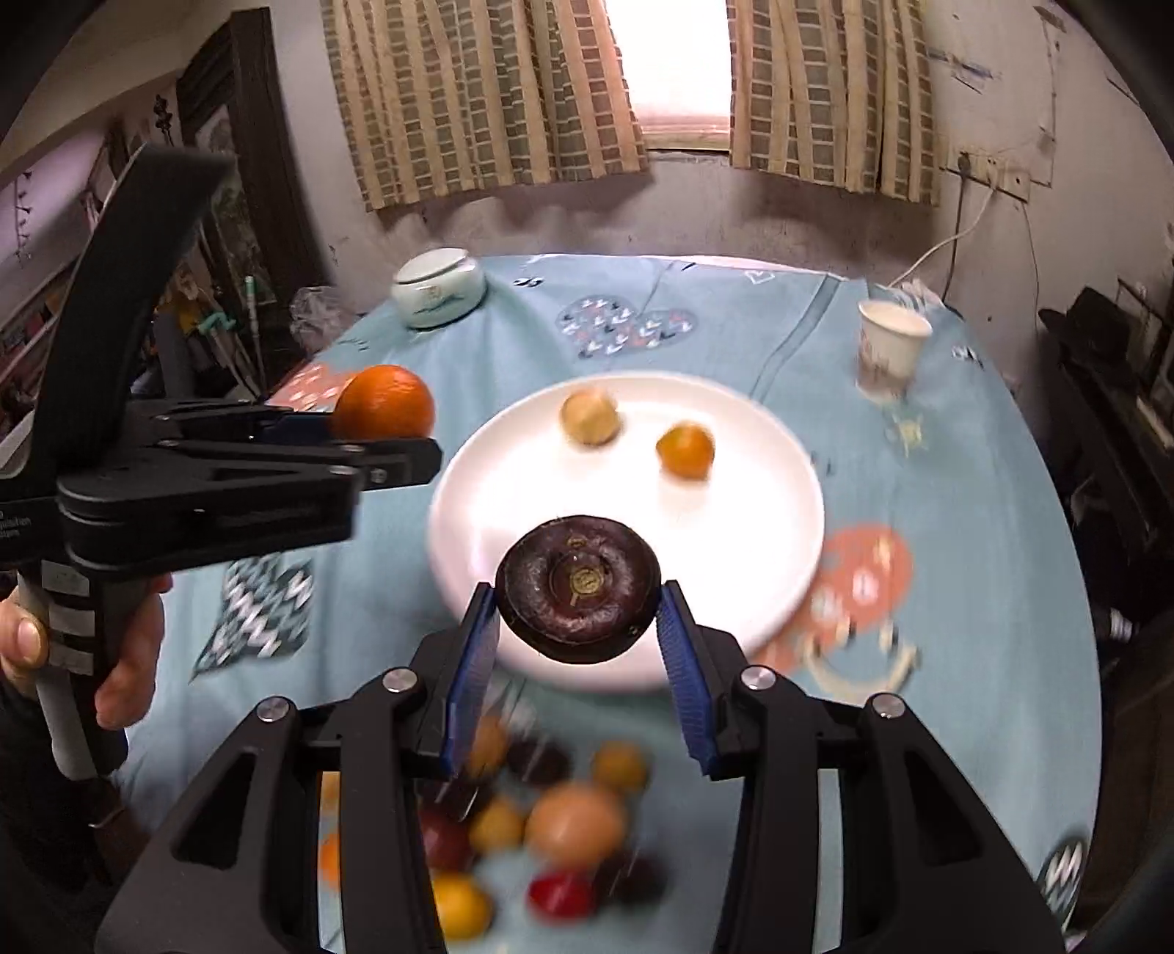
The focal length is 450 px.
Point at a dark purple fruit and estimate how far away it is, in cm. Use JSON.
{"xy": [580, 581], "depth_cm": 11.2}
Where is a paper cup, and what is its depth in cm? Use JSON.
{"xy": [894, 332], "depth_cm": 29.6}
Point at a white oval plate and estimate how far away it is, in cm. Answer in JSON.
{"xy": [739, 538], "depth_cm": 27.8}
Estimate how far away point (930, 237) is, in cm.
71.4
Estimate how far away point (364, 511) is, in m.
0.350
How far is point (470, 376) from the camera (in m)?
0.468
